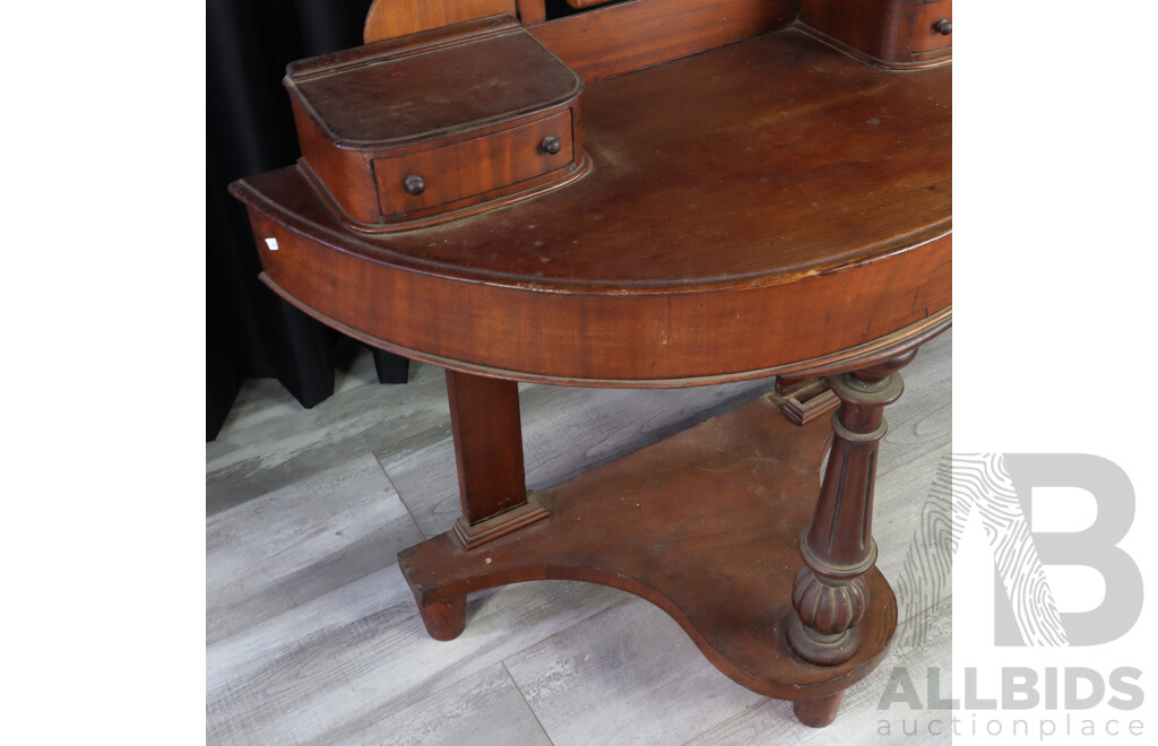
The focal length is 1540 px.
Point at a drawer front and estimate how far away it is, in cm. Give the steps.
Pixel: (474, 165)
Opposite edges: (379, 191), (571, 138)
Size in pixels = √((571 - 379)² + (191 - 138)²) = 199 px
Real size ≈ 23.8 cm
Depth = focal length × real size / size in pixels = 1540 × 23.8 / 199 = 184.2 cm
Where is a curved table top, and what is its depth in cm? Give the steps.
Pixel: (666, 233)
Opposite edges: (278, 291), (950, 181)
Size in pixels = √((950 - 278)² + (291 - 181)²) = 681 px
Real size ≈ 80.8 cm
Depth = focal length × real size / size in pixels = 1540 × 80.8 / 681 = 182.7 cm
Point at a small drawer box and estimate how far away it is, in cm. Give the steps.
Pixel: (438, 126)
Opposite edges: (299, 139), (577, 109)
Size in pixels = √((577 - 299)² + (139 - 109)²) = 280 px
Real size ≈ 33.8 cm
Depth = focal length × real size / size in pixels = 1540 × 33.8 / 280 = 185.9 cm
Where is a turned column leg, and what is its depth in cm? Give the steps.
Pixel: (843, 523)
Opposite edges: (805, 721), (871, 366)
Size in pixels = √((871 - 805)² + (721 - 366)²) = 361 px
Real size ≈ 51.0 cm
Depth = focal length × real size / size in pixels = 1540 × 51.0 / 361 = 217.6 cm
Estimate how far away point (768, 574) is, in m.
2.46
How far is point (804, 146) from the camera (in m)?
1.98
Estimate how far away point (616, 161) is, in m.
1.96
